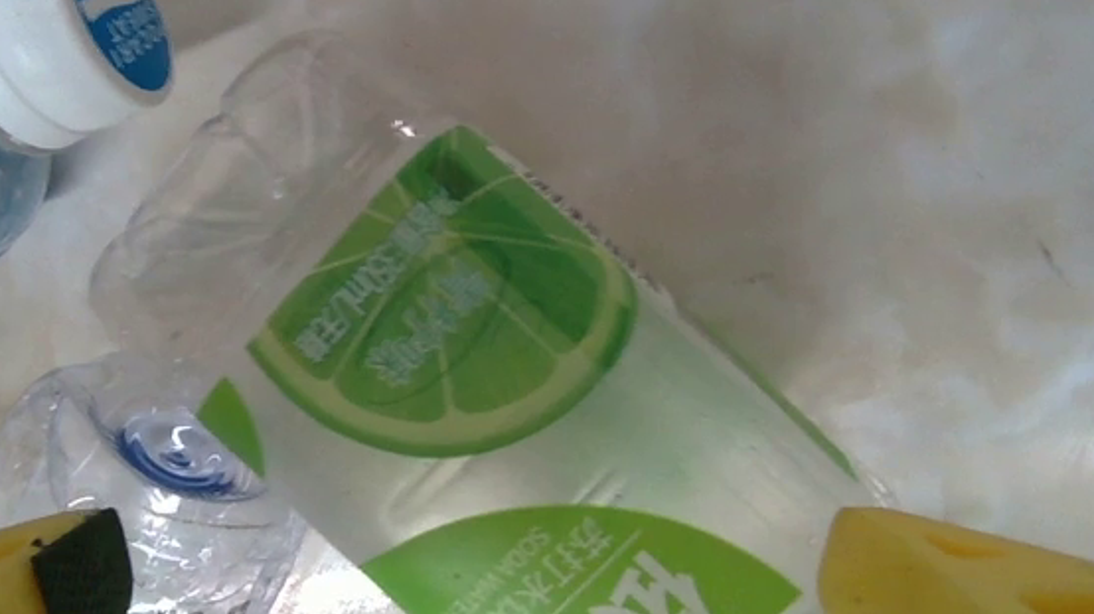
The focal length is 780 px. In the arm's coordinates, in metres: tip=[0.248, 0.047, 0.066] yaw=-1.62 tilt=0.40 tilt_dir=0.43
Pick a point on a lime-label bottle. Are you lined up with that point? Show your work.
Lime-label bottle: pixel (472, 346)
Spot straight below the gripper: (481, 539)
Offset right in the image ≈ -0.001 m
Offset up in the image ≈ 0.025 m
Image right, in the arm's axes = (cos(yaw), sin(yaw)) = (cos(-1.62), sin(-1.62)) = (-0.049, -0.999)
Image up, in the arm's axes = (-sin(yaw), cos(yaw)) = (0.999, -0.049)
Move = offset right · image right + offset up · image up = -0.001 · (-0.049, -0.999) + 0.025 · (0.999, -0.049) = (0.025, 0.000) m
Goal = tip + move = (0.248, 0.047) + (0.025, 0.000) = (0.273, 0.047) m
Distance to move = √(0.025² + 0.000²) = 0.025 m
Lined up (within 0.02 m)? 0.025 ≥ 0.02, so no
